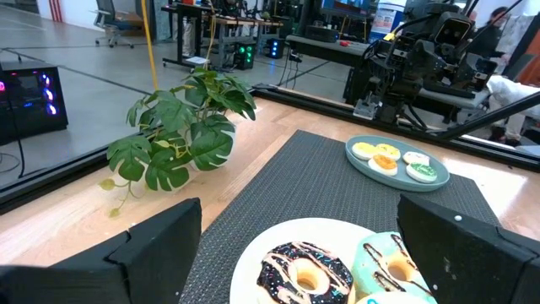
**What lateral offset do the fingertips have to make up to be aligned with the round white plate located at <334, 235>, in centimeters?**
Right 6 centimeters

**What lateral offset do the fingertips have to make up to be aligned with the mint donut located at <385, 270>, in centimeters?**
Right 9 centimeters

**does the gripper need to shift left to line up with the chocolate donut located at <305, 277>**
No

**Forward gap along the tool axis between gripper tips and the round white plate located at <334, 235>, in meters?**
0.15 meters

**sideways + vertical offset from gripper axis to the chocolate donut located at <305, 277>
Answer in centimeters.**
Right 2 centimeters, down 12 centimeters

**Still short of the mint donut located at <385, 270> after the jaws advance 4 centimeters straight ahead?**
Yes

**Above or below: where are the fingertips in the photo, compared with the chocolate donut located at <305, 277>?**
Above

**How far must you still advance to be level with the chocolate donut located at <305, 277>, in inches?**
3 inches

